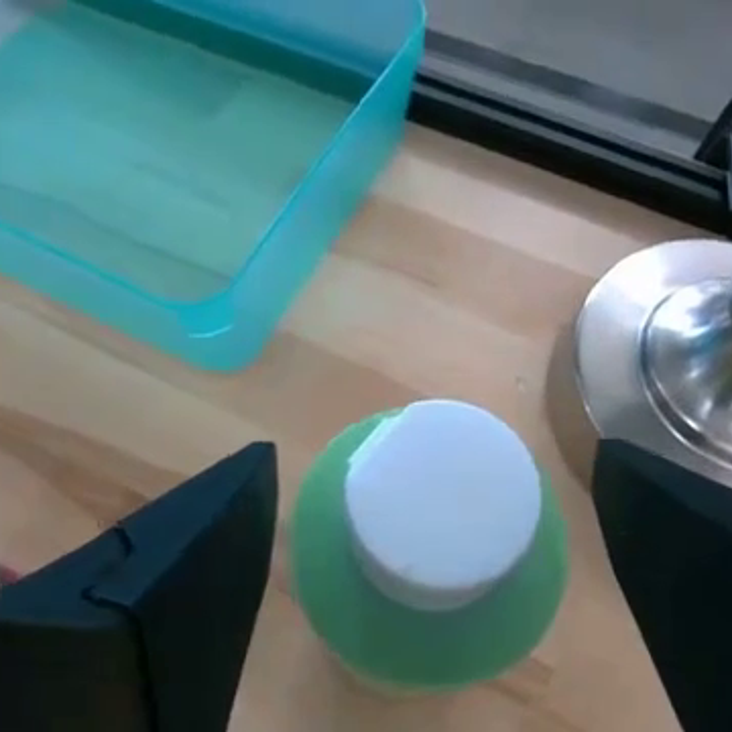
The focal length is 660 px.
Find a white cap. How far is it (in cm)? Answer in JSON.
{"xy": [444, 478], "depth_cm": 9.2}
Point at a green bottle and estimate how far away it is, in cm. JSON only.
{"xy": [430, 535], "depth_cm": 8.9}
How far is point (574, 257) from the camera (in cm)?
30.8
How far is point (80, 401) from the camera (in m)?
0.269
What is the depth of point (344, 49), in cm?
33.2
